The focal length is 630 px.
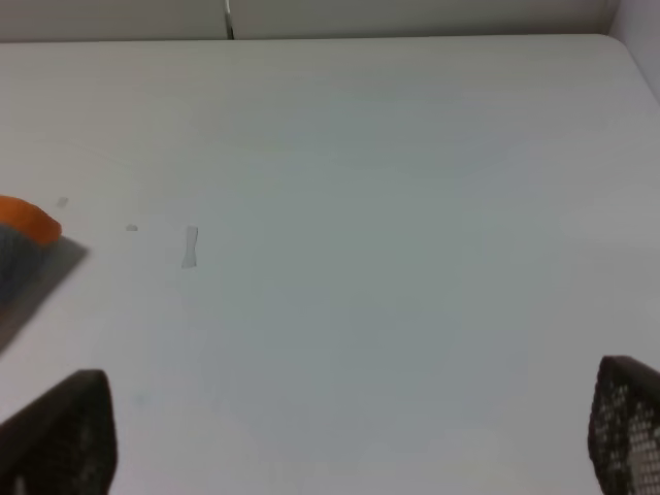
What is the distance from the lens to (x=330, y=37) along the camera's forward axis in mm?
661

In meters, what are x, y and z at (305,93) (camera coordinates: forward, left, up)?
(0.591, 0.025, 0.145)

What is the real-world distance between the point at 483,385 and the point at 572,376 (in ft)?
0.187

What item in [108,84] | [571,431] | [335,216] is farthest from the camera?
[108,84]

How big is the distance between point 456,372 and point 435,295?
6.1 centimetres

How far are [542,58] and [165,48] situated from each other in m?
0.377

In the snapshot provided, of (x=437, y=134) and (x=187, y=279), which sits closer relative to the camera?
(x=187, y=279)

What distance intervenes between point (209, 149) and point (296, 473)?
289 millimetres

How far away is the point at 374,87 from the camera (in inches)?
23.60

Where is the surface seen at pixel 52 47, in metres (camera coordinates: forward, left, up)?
(0.625, 0.276, 0.197)

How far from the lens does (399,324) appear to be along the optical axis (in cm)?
42.9

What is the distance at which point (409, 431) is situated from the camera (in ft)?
1.254

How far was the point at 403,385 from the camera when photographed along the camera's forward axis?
0.401 metres

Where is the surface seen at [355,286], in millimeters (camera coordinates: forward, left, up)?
(450, -16, -28)

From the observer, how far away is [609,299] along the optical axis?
0.440 metres

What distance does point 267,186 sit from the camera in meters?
0.513

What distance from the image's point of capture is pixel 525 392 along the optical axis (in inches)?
15.58

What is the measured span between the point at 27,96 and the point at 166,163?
162 mm

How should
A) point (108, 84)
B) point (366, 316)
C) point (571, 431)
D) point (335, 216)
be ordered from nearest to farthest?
1. point (571, 431)
2. point (366, 316)
3. point (335, 216)
4. point (108, 84)

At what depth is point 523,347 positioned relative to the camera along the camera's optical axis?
1.368 feet

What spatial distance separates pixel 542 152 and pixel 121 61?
404 mm

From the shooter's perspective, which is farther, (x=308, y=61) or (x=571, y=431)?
(x=308, y=61)

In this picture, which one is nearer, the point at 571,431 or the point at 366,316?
the point at 571,431
